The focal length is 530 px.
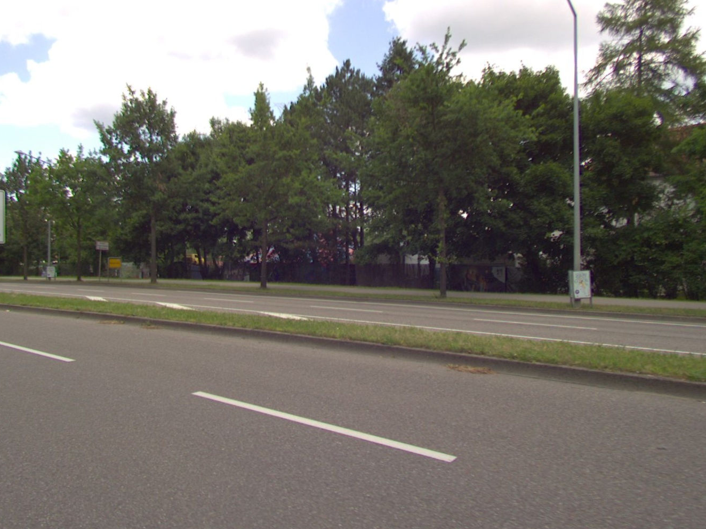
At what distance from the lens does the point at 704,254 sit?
23168mm

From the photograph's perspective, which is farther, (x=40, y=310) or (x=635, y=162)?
(x=635, y=162)

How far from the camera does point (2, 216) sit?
19.5 meters

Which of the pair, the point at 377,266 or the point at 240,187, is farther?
the point at 377,266

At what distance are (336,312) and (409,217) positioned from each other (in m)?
14.3

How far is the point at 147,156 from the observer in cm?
3117

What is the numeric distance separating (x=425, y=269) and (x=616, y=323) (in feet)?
69.1

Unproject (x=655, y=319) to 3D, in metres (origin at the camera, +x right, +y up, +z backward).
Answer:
(8.36, -1.48, -15.76)

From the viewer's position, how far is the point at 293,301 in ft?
72.4

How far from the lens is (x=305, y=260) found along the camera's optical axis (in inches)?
1591

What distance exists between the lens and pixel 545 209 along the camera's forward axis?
2331 centimetres

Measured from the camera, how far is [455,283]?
33836 mm

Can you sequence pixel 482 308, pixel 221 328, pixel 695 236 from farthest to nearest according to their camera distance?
1. pixel 695 236
2. pixel 482 308
3. pixel 221 328

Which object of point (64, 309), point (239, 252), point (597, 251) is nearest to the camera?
point (64, 309)

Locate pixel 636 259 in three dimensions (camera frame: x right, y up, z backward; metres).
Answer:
(13.50, 0.27, -26.93)

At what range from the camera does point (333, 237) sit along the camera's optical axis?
40003 millimetres

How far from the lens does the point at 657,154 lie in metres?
25.3

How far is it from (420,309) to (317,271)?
21785 mm

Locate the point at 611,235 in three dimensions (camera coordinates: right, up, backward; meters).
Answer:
(11.85, 1.32, -25.82)

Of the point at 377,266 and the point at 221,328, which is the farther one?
the point at 377,266

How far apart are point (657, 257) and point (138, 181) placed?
2722cm

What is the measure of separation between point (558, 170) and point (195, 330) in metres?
18.2

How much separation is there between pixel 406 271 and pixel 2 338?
93.1 feet
